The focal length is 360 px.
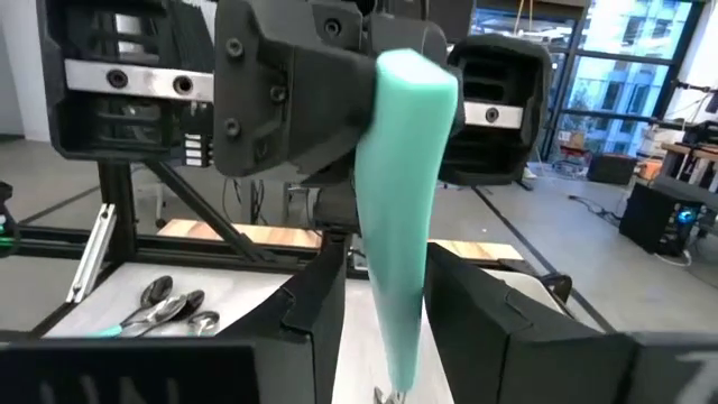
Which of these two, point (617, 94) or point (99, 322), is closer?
point (99, 322)

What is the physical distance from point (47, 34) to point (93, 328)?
490mm

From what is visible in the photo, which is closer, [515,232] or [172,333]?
[172,333]

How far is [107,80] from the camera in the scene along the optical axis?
0.119 metres

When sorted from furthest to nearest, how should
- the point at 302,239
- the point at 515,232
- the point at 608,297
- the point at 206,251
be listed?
the point at 515,232
the point at 608,297
the point at 302,239
the point at 206,251

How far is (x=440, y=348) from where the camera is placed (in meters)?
0.092

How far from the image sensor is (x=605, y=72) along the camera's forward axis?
13.991 ft

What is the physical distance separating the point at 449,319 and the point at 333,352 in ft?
0.091

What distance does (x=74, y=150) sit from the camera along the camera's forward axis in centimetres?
12.6

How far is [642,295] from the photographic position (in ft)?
7.335

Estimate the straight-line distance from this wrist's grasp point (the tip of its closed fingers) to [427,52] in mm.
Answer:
72

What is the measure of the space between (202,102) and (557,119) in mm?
5134

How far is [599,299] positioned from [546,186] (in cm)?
249.3

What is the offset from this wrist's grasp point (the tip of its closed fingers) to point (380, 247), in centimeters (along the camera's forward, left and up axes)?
(-1.9, 0.5, 0.7)

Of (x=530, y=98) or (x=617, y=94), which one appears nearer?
(x=530, y=98)

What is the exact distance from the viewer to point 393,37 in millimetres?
119

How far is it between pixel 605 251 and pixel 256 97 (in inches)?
131.89

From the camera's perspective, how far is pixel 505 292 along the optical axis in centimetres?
7.4

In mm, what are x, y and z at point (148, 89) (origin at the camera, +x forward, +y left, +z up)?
(116, 67, 36)

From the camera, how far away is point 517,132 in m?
0.160

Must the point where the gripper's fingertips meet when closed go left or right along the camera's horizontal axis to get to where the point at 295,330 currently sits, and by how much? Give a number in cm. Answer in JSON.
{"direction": "left", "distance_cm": 2.1}

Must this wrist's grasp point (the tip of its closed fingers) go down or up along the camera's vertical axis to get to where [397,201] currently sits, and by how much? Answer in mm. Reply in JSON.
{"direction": "up", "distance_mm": 18}

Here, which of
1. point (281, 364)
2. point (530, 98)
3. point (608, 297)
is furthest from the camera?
point (608, 297)

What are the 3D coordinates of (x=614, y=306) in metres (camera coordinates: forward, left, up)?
(2.091, -1.480, -0.610)

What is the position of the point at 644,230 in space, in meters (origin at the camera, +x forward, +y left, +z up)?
(2.930, -2.320, -0.239)

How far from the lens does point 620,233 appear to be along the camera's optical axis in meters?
3.184

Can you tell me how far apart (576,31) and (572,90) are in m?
0.669
